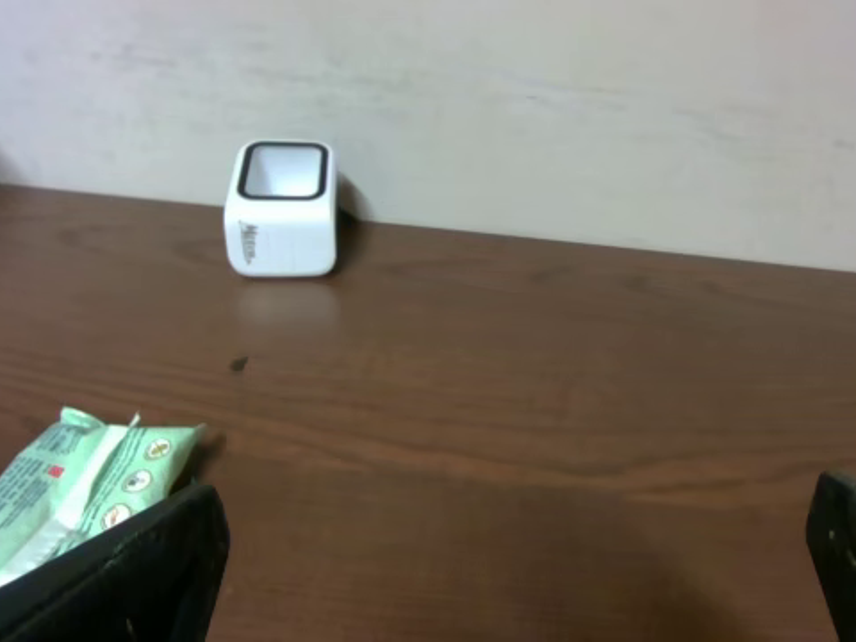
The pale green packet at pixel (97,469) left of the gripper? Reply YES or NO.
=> YES
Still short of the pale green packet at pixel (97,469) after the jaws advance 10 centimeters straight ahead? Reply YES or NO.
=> YES
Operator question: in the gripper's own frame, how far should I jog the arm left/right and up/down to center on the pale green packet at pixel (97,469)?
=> left by 19.2 centimeters; down by 10.4 centimeters
